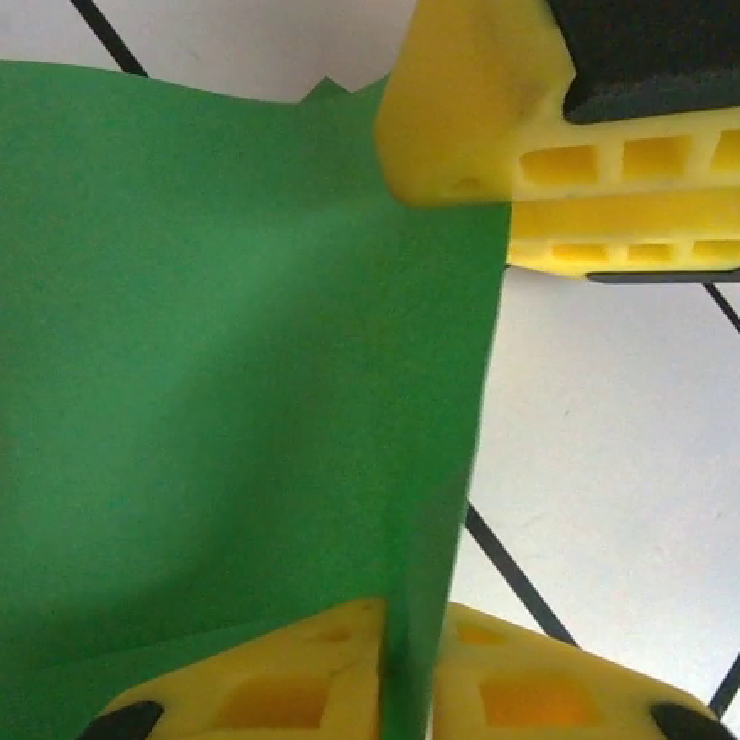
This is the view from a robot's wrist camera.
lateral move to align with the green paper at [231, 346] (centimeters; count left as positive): +3
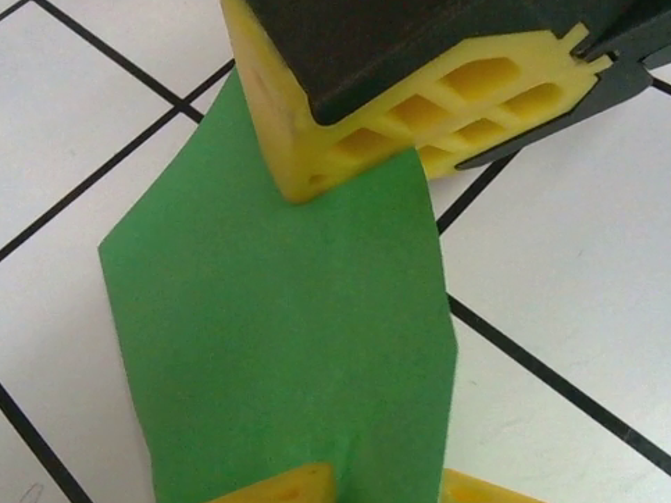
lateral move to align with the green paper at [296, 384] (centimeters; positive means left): +2
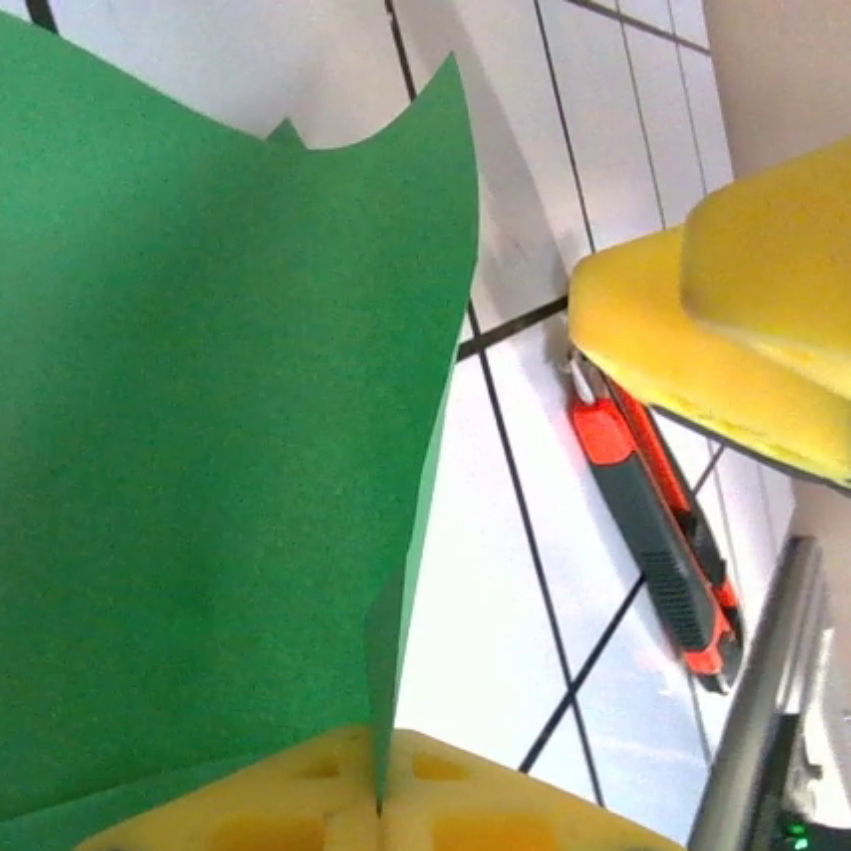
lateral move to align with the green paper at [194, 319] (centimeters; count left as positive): +3
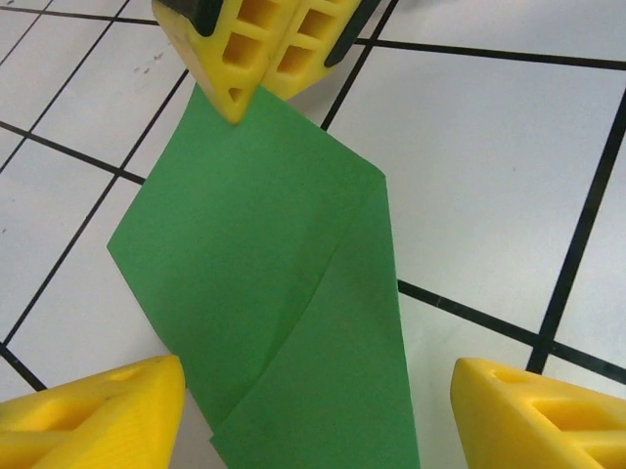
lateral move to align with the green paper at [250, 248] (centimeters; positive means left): +2
